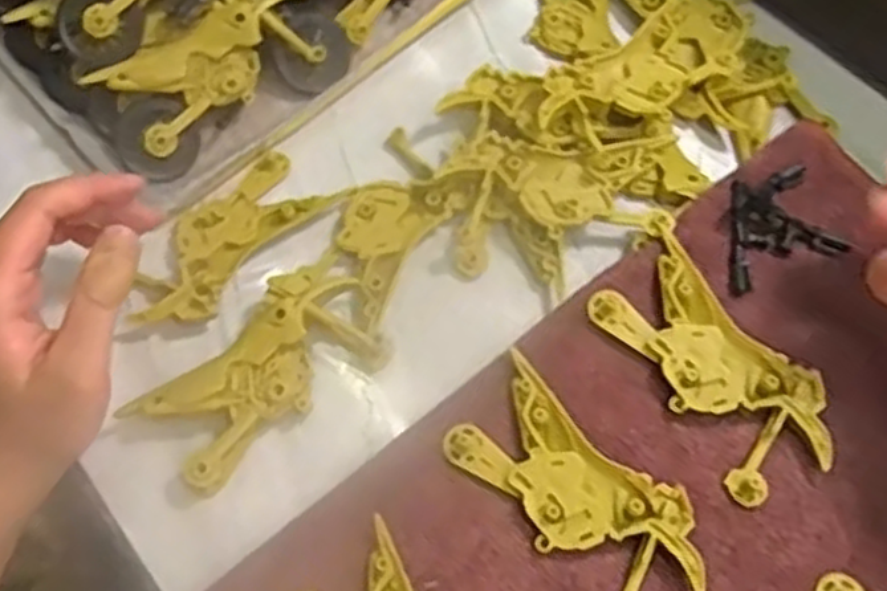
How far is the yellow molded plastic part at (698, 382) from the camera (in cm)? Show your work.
Edges: (658, 234), (833, 458)
True span ≈ 11.2 cm
Apparent span = √((833 - 658)² + (458 - 234)²) = 284 px
Focal length ≈ 940 px
Distance from the camera = focal length · true span / apparent span = 940 · 11.2 / 284 = 37.1 cm
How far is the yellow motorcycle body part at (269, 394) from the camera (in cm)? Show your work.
Edges: (182, 478), (362, 332)
True span ≈ 9.3 cm
Apparent span = √((362 - 182)² + (478 - 332)²) = 232 px
Distance from the camera = focal length · true span / apparent span = 940 · 9.3 / 232 = 37.7 cm
